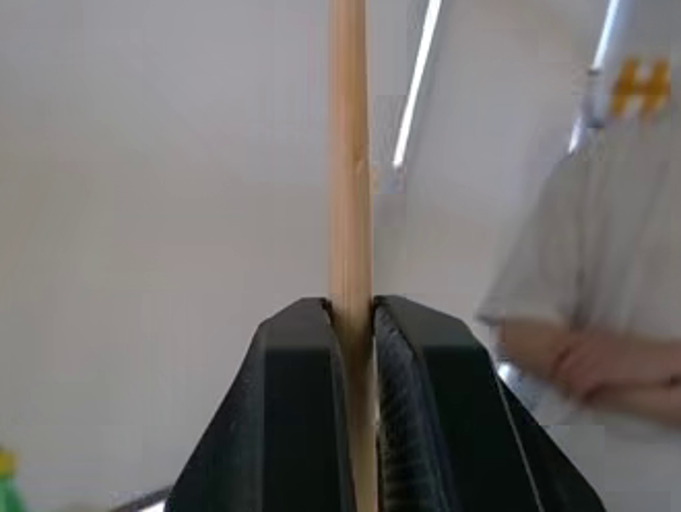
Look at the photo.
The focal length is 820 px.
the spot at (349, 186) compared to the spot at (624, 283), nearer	spot at (349, 186)
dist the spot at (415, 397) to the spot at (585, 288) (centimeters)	105.8
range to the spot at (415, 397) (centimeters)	7.7
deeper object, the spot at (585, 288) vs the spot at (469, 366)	spot at (585, 288)
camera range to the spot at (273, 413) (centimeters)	7.1
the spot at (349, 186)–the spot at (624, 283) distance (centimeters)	99.8
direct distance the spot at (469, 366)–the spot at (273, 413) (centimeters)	2.0
